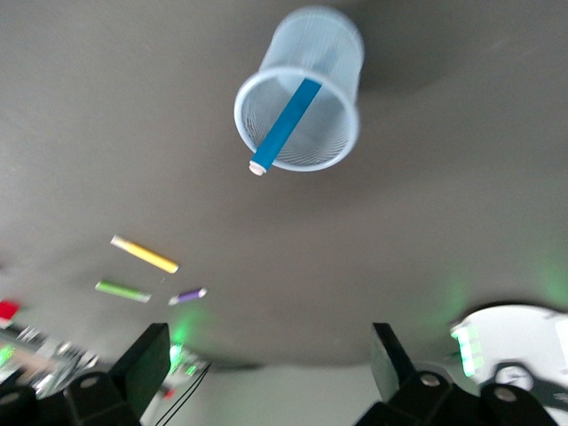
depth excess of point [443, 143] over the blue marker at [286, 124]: 90 millimetres
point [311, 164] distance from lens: 269 millimetres
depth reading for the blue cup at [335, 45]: 240 millimetres
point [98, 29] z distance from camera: 319 millimetres
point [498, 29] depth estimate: 256 millimetres
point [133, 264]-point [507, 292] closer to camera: point [507, 292]
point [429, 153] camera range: 354 millimetres
